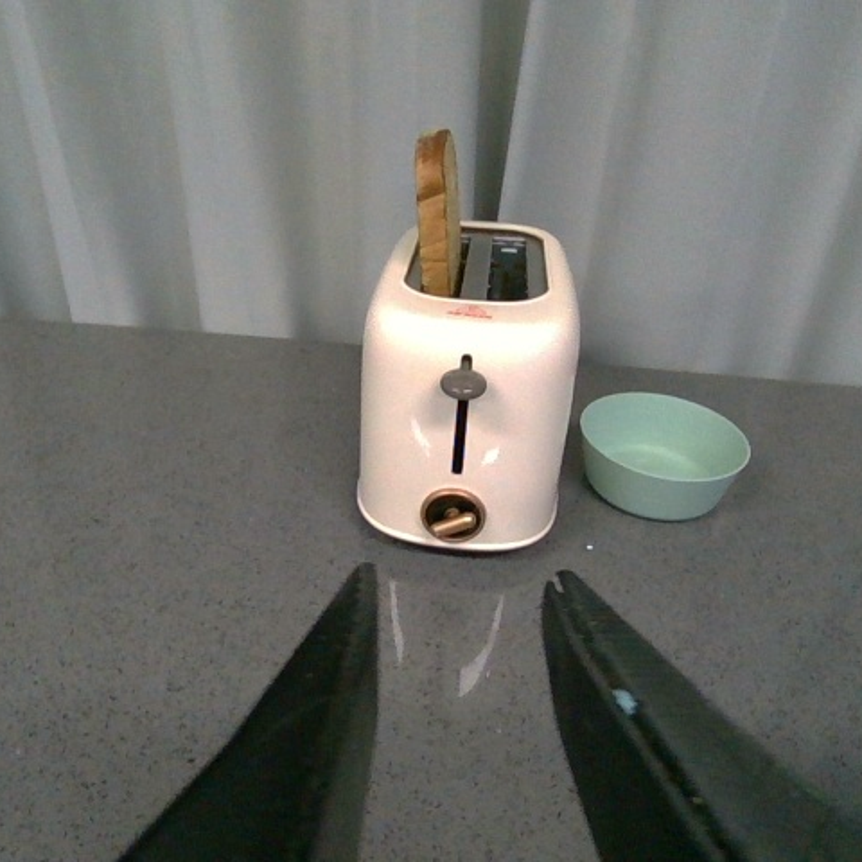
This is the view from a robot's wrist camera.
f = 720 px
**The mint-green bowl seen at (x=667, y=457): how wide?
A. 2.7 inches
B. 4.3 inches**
B

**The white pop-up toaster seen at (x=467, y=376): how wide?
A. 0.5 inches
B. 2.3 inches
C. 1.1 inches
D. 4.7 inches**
D

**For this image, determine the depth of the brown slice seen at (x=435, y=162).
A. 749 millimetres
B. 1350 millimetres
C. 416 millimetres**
C

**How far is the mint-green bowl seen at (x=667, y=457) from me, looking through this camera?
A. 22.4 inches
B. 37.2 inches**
A

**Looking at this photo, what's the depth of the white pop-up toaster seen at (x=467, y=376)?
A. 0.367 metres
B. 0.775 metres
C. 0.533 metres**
A

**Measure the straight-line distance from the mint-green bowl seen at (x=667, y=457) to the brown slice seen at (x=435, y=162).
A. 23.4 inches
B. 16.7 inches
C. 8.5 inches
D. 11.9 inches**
D

